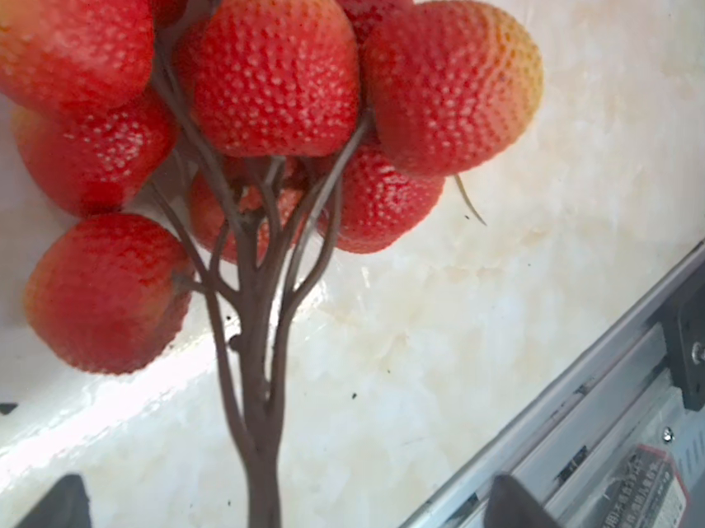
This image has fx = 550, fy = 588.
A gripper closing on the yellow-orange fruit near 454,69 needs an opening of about 4 cm.
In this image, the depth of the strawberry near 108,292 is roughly 12 cm.
